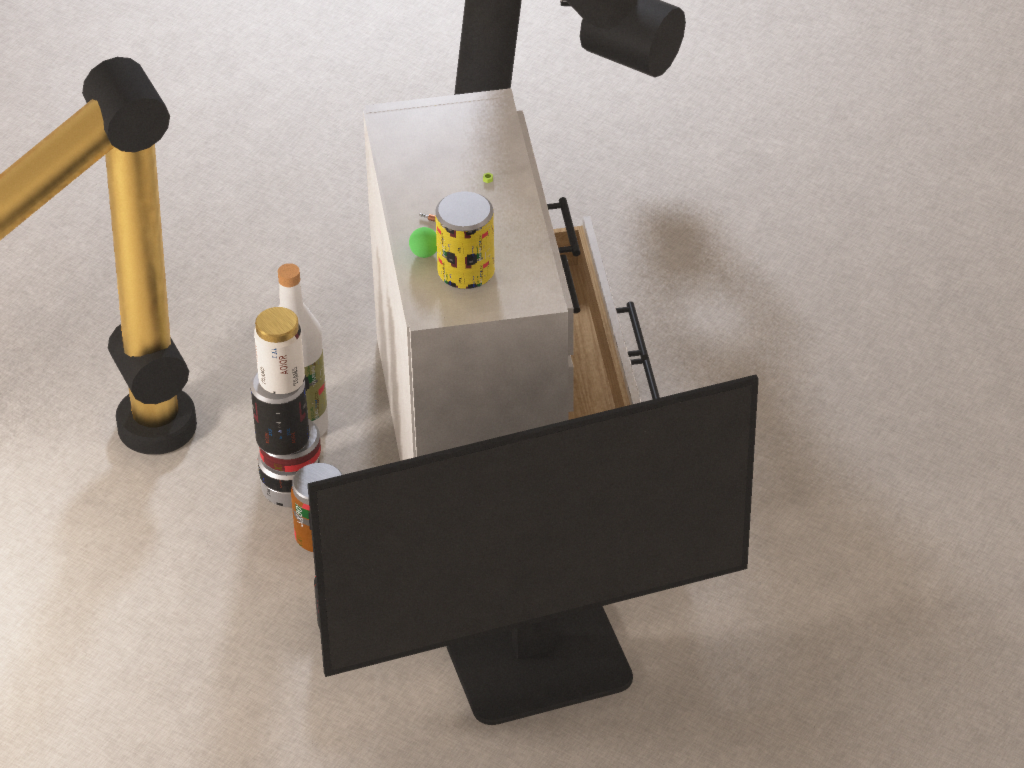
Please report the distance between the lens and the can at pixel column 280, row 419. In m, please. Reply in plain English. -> Somewhere near 4.31 meters.
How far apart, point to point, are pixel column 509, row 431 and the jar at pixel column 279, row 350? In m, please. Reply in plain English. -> Best guess: 0.32 meters.
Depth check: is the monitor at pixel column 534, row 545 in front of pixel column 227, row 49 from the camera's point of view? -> yes
